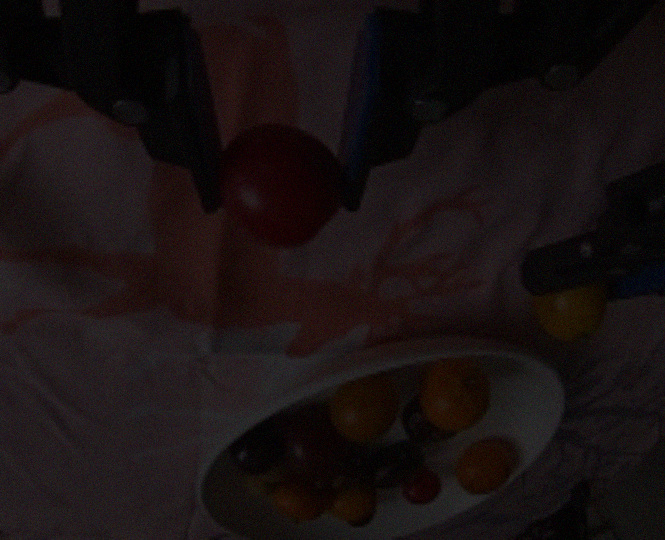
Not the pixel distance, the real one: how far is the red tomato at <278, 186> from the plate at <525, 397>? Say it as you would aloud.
twenty-six centimetres
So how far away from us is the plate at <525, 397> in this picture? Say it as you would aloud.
thirty centimetres
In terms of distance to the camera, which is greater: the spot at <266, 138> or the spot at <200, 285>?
the spot at <200, 285>
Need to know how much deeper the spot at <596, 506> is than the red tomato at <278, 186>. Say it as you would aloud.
one hundred eighteen centimetres
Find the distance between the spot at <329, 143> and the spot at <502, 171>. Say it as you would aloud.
eight centimetres
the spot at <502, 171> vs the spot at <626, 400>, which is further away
the spot at <626, 400>
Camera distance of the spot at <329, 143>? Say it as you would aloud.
seventeen centimetres
